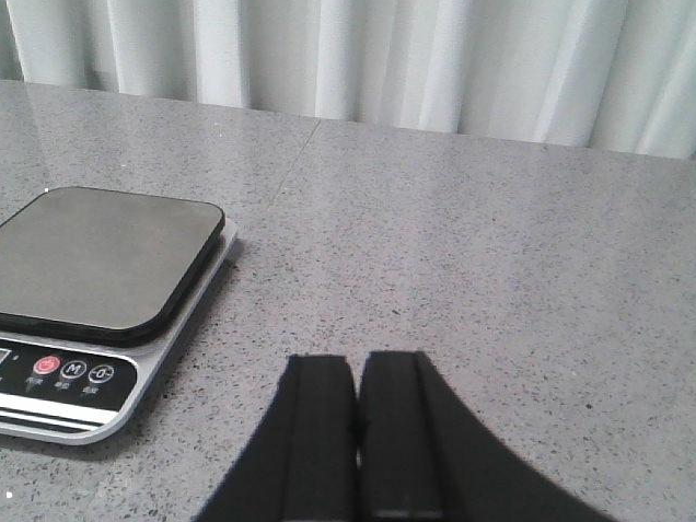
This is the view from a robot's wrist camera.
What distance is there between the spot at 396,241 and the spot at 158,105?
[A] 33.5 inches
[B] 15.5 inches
B
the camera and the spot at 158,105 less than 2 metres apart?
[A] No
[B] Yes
B
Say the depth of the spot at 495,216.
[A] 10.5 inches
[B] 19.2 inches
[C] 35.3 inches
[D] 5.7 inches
B
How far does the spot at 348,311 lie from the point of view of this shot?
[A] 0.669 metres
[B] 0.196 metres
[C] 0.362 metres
C
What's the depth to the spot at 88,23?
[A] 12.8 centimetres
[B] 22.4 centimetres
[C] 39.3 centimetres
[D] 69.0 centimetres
D
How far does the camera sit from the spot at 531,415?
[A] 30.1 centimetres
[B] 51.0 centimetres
A
